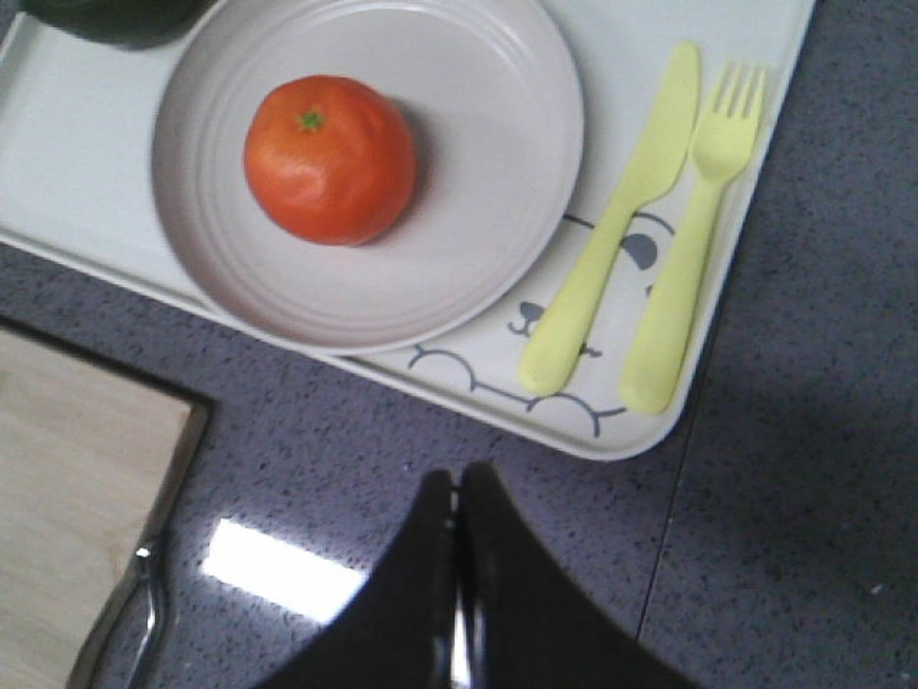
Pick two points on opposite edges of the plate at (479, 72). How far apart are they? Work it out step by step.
Actual size ≈ 19.2 cm
Edge pixels: (152, 177), (575, 177)
Size in pixels = 575 − 152 = 423 px
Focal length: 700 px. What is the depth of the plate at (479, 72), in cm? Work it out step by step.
Distance = focal length × actual size / size in pixels = 700 × 19.2 / 423 = 31.8 cm
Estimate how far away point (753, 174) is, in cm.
29.8
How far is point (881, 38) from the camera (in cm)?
31.6
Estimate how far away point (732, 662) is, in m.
0.276
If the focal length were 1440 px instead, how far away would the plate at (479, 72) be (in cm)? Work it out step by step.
Distance = focal length × actual size / size in pixels = 1440 × 19.2 / 423 = 65.4 cm
